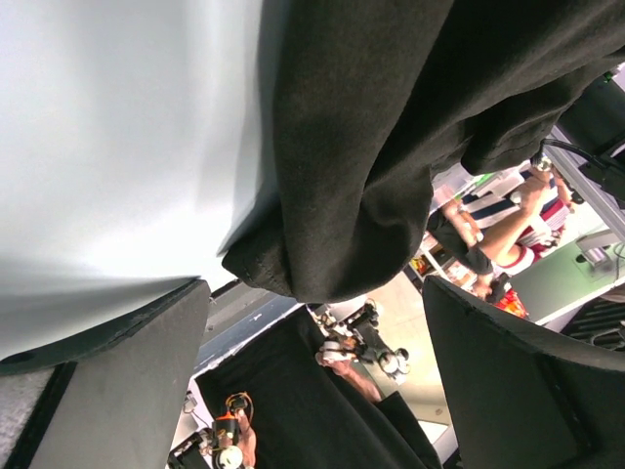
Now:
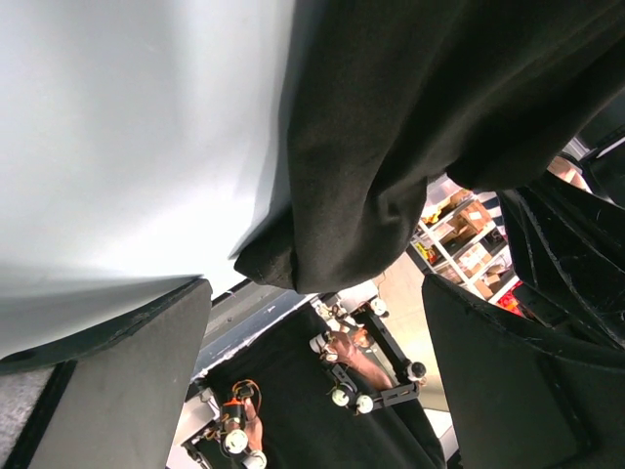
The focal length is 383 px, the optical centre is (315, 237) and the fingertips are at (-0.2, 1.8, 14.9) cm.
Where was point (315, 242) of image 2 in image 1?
[306, 243]
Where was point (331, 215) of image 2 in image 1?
[325, 212]
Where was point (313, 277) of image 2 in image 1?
[306, 281]
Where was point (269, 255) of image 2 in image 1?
[254, 251]
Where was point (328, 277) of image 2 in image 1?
[321, 282]
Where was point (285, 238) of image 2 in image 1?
[271, 233]
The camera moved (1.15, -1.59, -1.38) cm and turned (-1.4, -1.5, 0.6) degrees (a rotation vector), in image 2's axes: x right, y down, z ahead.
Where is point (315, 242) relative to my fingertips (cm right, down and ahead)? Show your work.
Match in image 1: (306, 243)
Lens distortion: small
With the camera's turn undone = (306, 243) rotated by (1.4, 1.5, -0.6) degrees = (316, 234)
Parallax in y = 234 - 242 = -8 px, too small to triangulate
Estimated depth ≈ 13.6 cm
Right of the camera = (x - centre x) × depth / focal length = (315 - 315) × 13.6 / 383 = 0.0 cm
Down from the camera = (y - centre y) × depth / focal length = (242 - 237) × 13.6 / 383 = 0.2 cm
From the fingertips = (right, down, depth) - fingertips = (0.0, 0.2, 13.6) - (-0.2, 1.8, 14.9) = (0.2, -1.6, -1.3) cm
Would the fingertips close on that exact spot? no
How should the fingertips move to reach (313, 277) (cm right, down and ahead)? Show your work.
Match in image 1: (306, 281)
Lens distortion: small
With the camera's turn undone = (306, 281) rotated by (1.4, 1.5, -0.6) degrees = (316, 272)
Parallax in y = 272 - 277 = -5 px, too small to triangulate
Estimated depth ≈ 16.1 cm
Right of the camera = (x - centre x) × depth / focal length = (313 - 315) × 16.1 / 383 = -0.1 cm
Down from the camera = (y - centre y) × depth / focal length = (277 - 237) × 16.1 / 383 = 1.7 cm
From the fingertips = (right, down, depth) - fingertips = (-0.1, 1.7, 16.1) - (-0.2, 1.8, 14.9) = (0.1, -0.1, 1.2) cm
Would the fingertips close on that exact spot? maybe
